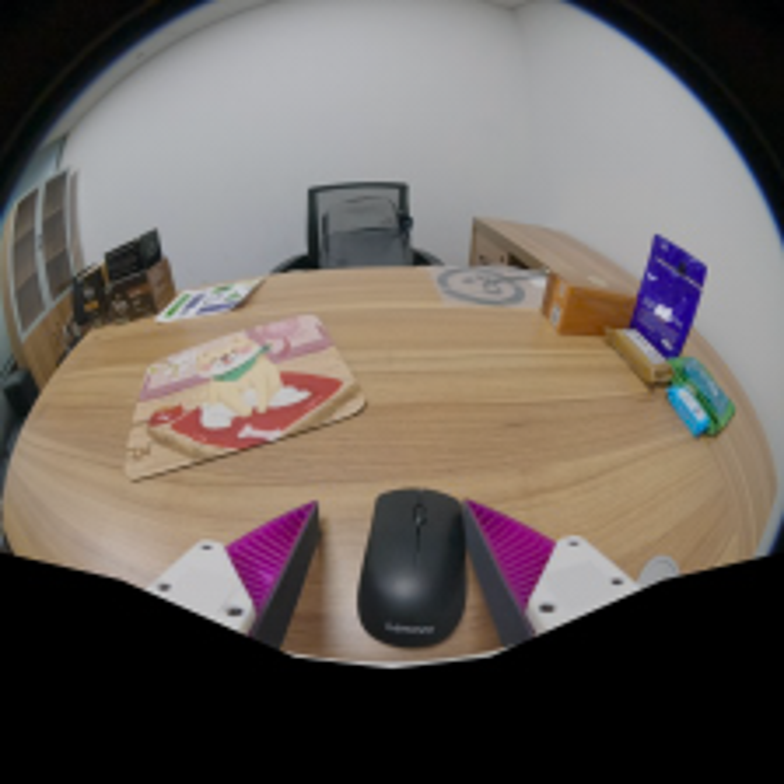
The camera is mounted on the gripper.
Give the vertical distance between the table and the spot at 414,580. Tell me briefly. Its height is 1.9 in.
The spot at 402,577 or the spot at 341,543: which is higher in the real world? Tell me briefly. The spot at 402,577 is higher.
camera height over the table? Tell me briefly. The camera is at 7.8 in.
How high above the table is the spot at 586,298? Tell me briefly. It's 2.4 in up.
